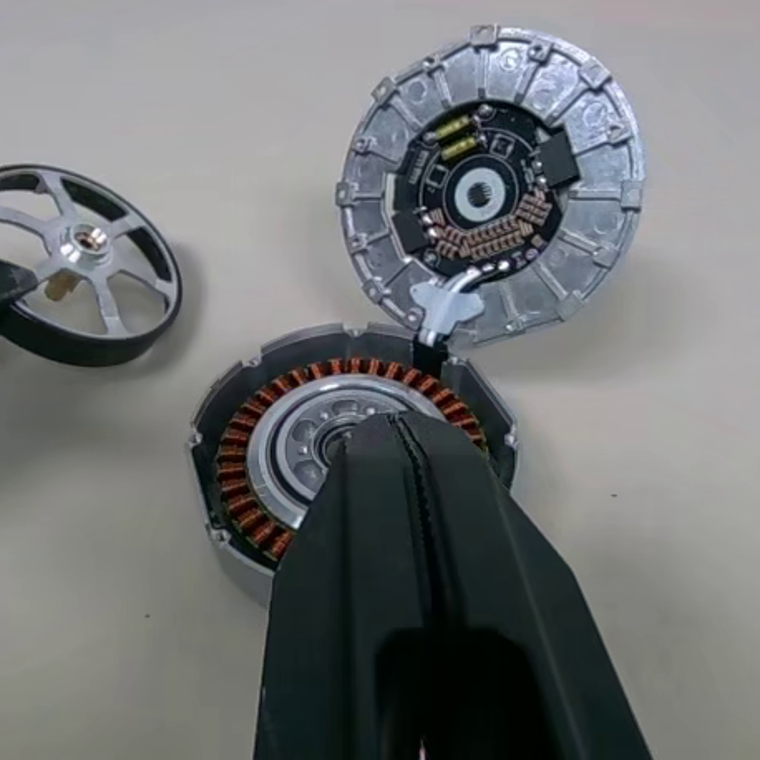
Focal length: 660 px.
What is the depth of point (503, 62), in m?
0.18
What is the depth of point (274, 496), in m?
0.18
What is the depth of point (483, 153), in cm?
19.6
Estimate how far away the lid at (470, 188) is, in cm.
19.3
